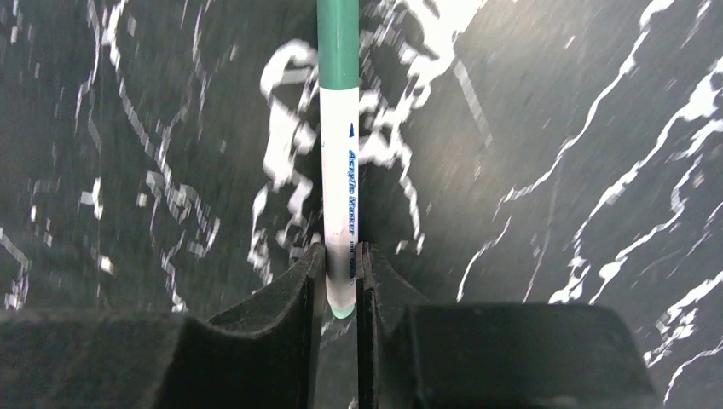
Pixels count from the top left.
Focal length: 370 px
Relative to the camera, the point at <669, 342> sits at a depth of 6.6 in.
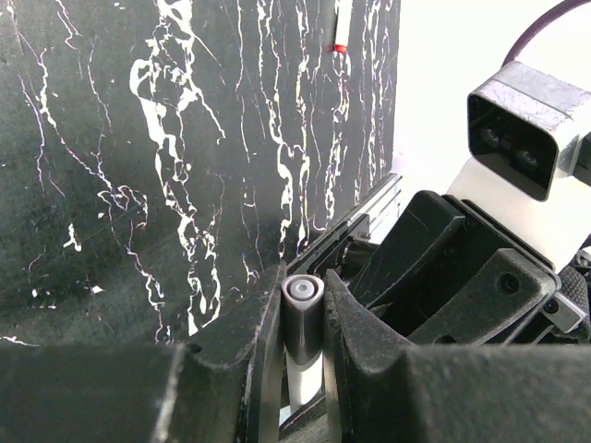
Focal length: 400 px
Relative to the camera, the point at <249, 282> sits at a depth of 14.6 in.
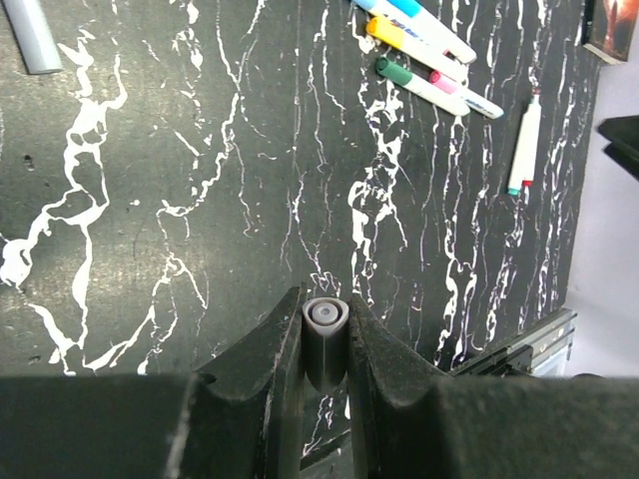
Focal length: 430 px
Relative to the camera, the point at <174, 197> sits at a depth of 9.2 in.
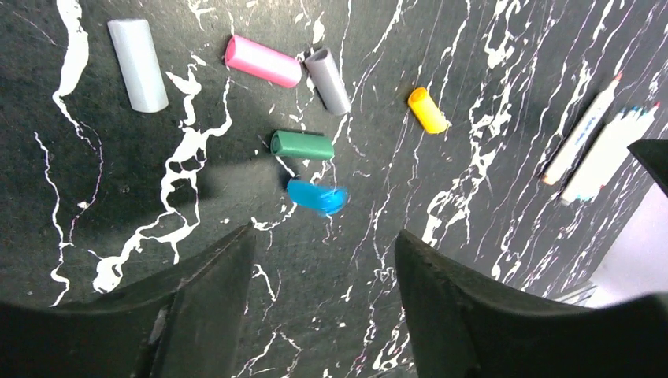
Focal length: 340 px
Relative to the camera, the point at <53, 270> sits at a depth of 5.6 in.
